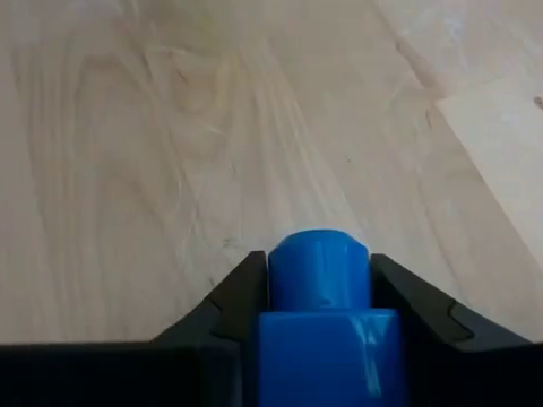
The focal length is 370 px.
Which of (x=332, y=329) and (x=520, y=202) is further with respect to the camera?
(x=520, y=202)

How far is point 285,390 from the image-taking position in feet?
0.225

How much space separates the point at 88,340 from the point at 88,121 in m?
0.066

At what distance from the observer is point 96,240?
10.4 cm

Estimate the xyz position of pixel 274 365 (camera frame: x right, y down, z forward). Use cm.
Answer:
(0.1, 3.1, 6.9)

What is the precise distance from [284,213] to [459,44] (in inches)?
3.50

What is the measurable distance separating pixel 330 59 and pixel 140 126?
67mm

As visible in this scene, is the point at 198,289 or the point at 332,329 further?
the point at 198,289

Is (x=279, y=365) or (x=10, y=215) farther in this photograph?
(x=10, y=215)

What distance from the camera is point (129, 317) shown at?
0.320ft

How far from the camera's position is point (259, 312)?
0.076m

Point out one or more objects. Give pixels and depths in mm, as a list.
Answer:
- blue block [318,305]: 81 mm

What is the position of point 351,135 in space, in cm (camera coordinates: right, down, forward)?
(2.6, -2.2, 11.5)

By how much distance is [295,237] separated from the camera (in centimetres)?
9.1

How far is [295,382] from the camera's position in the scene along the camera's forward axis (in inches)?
2.71

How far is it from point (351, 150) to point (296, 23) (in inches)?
2.05

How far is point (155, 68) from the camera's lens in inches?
4.86

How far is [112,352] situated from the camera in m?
0.035
